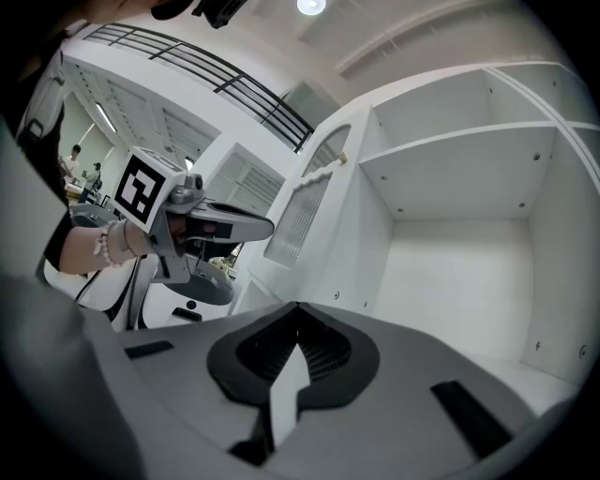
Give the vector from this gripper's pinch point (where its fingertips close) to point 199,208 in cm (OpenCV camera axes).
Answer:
(-10.5, -8.4, 3.2)

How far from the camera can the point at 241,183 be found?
257.1cm

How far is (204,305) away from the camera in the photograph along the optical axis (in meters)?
0.655

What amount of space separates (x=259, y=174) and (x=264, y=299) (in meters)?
2.103

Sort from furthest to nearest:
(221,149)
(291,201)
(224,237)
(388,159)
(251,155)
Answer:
1. (251,155)
2. (221,149)
3. (291,201)
4. (388,159)
5. (224,237)

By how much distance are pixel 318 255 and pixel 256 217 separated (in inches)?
4.51

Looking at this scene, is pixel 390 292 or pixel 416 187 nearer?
pixel 416 187

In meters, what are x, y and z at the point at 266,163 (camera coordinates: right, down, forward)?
(-0.404, -0.902, 1.638)

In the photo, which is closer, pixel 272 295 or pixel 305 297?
pixel 305 297

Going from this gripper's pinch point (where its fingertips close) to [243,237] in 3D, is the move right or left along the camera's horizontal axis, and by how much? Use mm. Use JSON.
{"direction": "left", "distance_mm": 59}

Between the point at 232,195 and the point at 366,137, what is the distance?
11.807ft

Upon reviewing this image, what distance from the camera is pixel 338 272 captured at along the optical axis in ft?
0.795

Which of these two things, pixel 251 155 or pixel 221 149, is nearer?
pixel 221 149

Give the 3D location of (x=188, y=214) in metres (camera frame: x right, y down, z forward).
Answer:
(-0.112, -0.022, 0.122)

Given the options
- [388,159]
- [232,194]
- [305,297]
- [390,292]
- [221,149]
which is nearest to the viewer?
[305,297]

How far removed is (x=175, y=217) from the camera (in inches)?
4.55

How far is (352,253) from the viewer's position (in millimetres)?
263

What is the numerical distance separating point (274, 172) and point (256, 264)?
163.0 cm

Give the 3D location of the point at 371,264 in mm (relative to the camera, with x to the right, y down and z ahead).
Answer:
(172, 69, 311)

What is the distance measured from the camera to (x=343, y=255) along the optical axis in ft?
0.816

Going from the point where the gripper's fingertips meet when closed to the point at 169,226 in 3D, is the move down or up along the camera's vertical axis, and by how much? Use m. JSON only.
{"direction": "up", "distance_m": 0.062}

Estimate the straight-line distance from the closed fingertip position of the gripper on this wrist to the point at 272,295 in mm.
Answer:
212

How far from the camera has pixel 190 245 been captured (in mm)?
158

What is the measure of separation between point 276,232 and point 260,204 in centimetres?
305.9

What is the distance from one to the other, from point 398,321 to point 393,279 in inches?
4.21

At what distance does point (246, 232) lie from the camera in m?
0.162

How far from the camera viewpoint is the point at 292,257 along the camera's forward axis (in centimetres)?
29.3
